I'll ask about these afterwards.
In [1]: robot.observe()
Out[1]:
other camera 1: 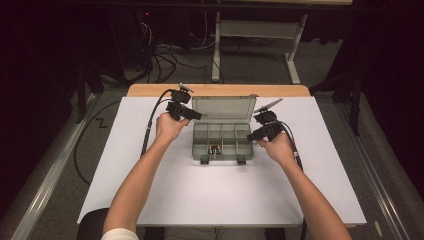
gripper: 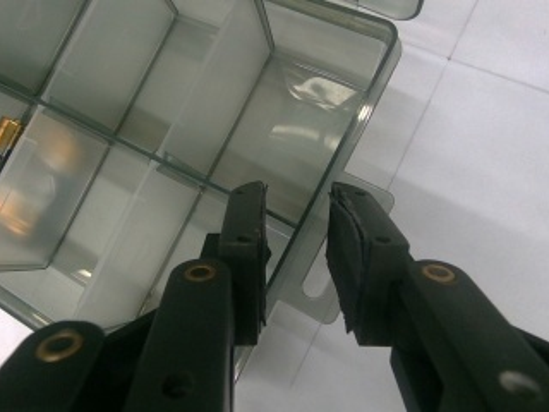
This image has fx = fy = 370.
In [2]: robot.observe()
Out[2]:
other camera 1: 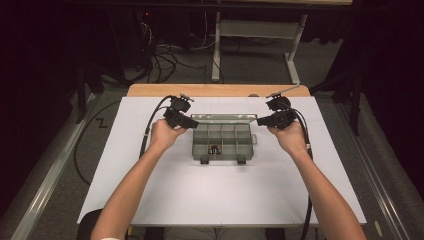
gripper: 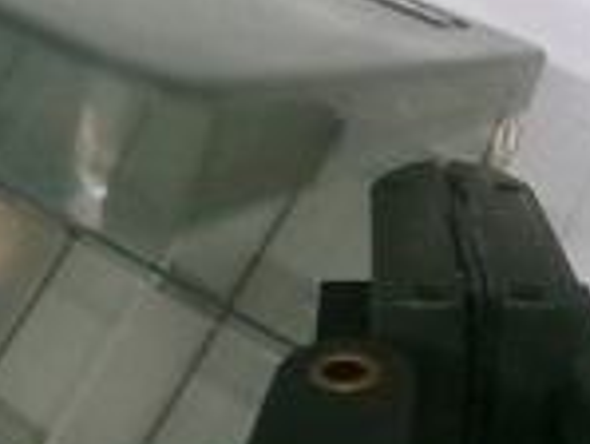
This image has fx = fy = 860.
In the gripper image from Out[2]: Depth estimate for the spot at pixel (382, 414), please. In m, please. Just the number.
0.068

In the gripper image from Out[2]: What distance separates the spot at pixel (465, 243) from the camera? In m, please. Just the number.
0.094

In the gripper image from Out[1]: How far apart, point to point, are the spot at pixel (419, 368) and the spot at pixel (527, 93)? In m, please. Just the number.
0.122

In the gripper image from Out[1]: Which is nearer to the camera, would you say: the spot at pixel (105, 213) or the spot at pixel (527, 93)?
spot at pixel (527, 93)

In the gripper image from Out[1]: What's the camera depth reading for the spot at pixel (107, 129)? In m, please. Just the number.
0.146

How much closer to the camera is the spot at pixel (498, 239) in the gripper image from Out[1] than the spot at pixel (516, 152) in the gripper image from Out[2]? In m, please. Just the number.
0.082

